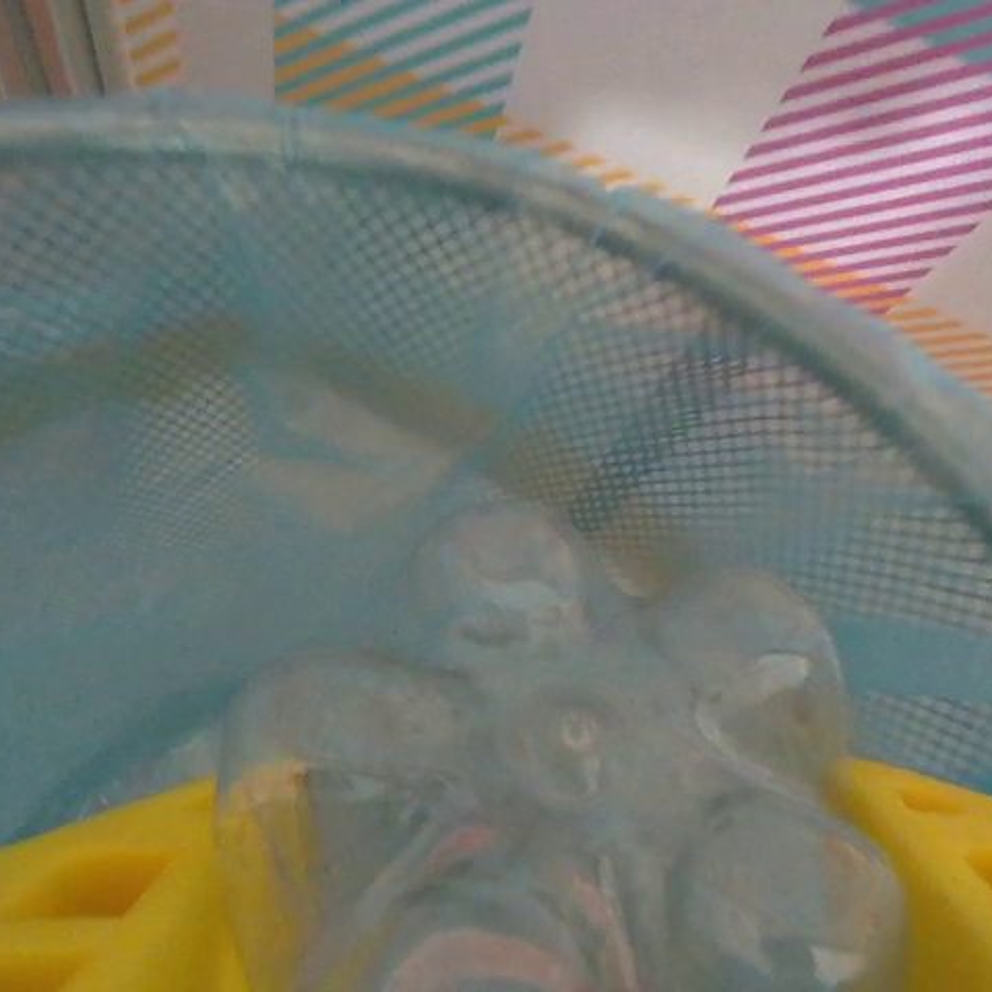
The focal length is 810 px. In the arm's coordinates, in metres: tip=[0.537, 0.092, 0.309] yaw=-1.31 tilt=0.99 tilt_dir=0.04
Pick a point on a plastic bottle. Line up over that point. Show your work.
Plastic bottle: pixel (552, 807)
Where the gripper would land: (567, 805)
Gap right in the picture ≈ -0.011 m
Gap up in the picture ≈ -0.004 m
Picture right, in the arm's axes = (cos(yaw), sin(yaw)) = (cos(-1.31), sin(-1.31)) = (0.258, -0.966)
Picture up, in the arm's axes = (-sin(yaw), cos(yaw)) = (0.966, 0.258)
Move = gap right × picture right + gap up × picture up = -0.011 × (0.258, -0.966) + (-0.004) × (0.966, 0.258) = (-0.007, 0.010) m
Target = tip + move = (0.537, 0.092) + (-0.007, 0.010) = (0.530, 0.102) m
Distance to move = √((-0.007)² + 0.010²) = 0.012 m
Lined up before moving (within 0.02 m)? 0.012 < 0.02, so yes
